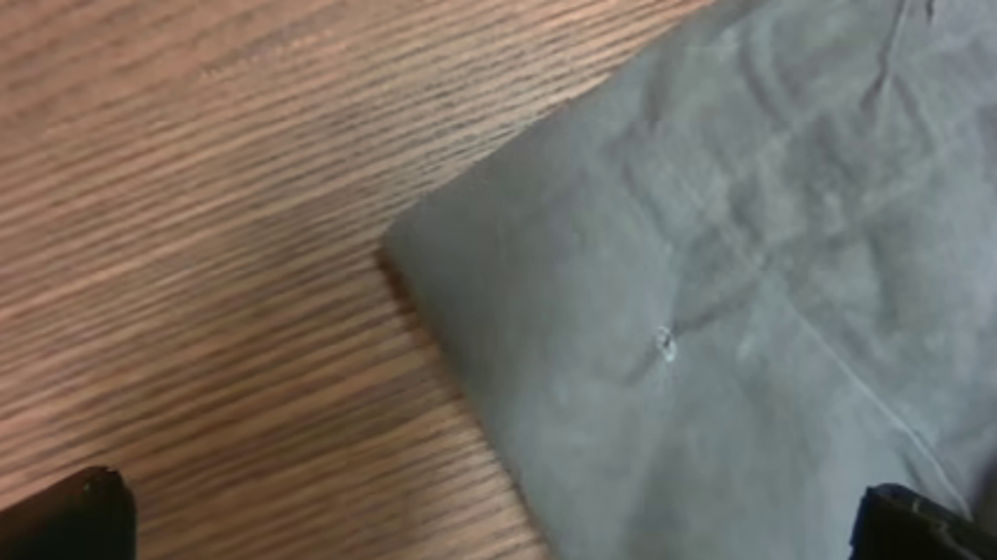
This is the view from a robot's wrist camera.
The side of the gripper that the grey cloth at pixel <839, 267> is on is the right.
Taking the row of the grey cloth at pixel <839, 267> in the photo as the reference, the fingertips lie below it.
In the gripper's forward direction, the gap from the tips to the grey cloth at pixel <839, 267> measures 86mm.
